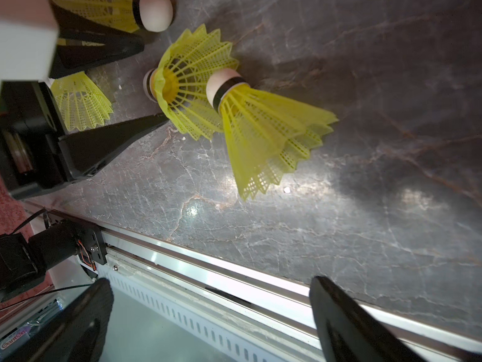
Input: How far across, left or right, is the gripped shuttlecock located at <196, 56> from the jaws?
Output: 1.1 centimeters to the left
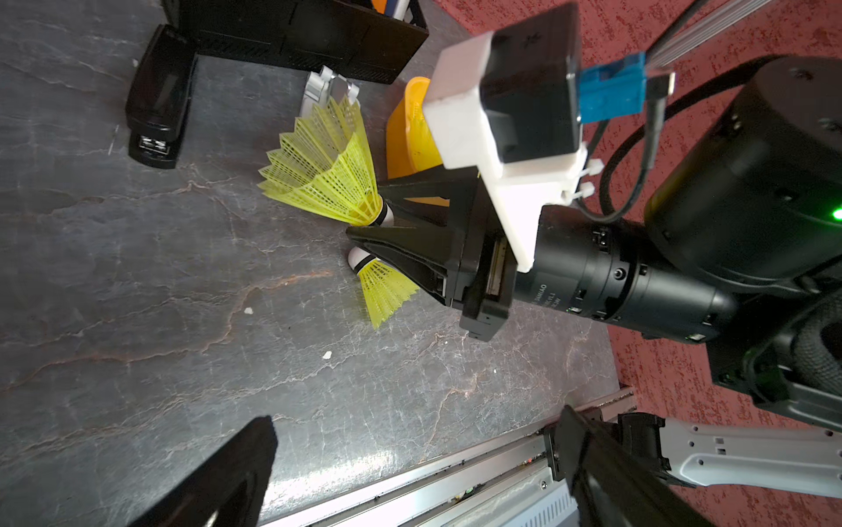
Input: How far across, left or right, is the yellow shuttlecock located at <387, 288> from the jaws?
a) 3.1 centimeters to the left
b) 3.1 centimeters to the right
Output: a
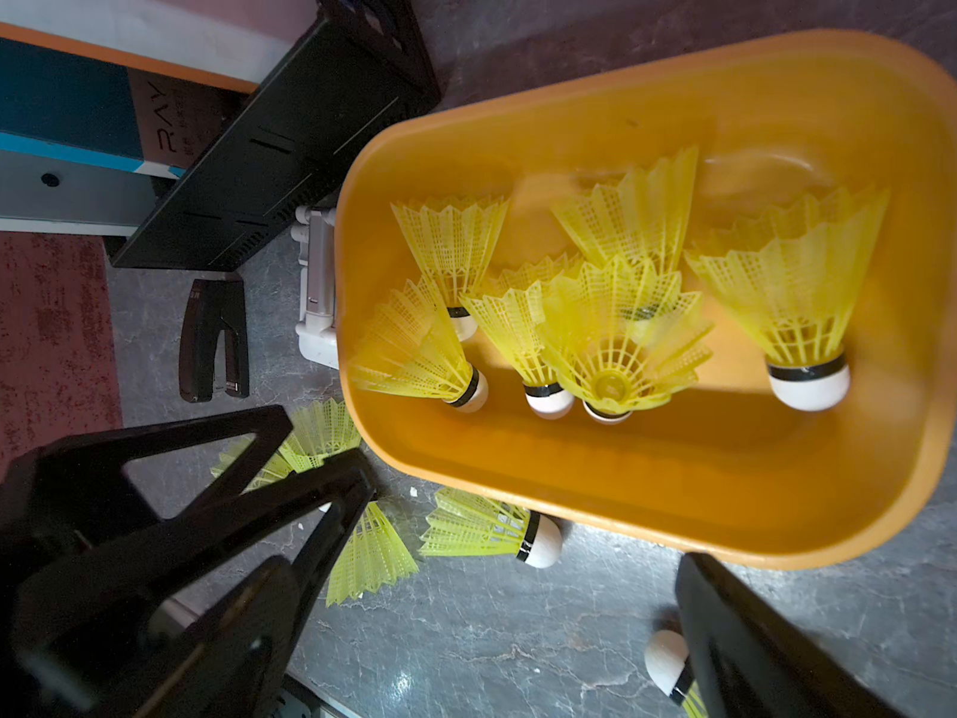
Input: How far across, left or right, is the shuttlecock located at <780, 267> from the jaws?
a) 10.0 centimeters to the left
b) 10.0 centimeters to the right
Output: b
